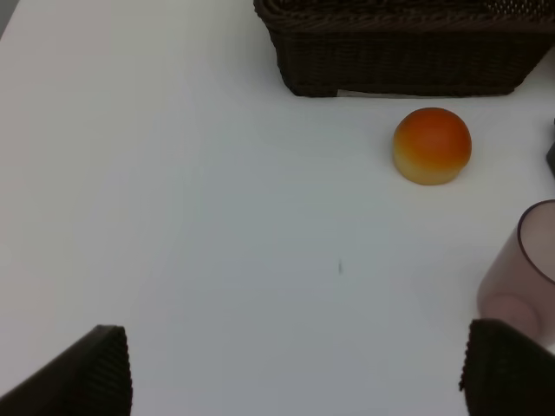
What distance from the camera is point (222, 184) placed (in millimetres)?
464

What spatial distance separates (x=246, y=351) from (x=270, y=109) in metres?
0.246

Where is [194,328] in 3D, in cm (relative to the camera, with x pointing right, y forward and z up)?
(-6.4, 38.4, -8.5)

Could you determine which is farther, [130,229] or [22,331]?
[130,229]

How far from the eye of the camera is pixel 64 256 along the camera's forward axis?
16.47 inches

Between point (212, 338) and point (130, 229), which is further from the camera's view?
point (130, 229)

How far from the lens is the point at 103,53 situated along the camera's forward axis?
22.23 inches

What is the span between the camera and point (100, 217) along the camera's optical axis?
0.442m

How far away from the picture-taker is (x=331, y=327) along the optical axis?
38.6 centimetres

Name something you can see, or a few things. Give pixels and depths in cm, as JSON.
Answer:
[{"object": "mauve cup", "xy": [525, 269], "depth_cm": 30.8}, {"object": "peach-like fruit", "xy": [432, 145], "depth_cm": 44.0}]

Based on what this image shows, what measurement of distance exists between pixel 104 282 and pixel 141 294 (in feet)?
0.103

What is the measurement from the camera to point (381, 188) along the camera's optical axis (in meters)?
0.462

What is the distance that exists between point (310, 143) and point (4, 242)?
27.3 cm

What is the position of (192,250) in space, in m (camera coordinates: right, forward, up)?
(-0.072, 0.423, -0.031)

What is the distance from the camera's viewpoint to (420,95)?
1.708ft

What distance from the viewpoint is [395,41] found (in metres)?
0.452

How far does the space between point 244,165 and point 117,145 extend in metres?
0.120

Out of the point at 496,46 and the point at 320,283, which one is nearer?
the point at 320,283
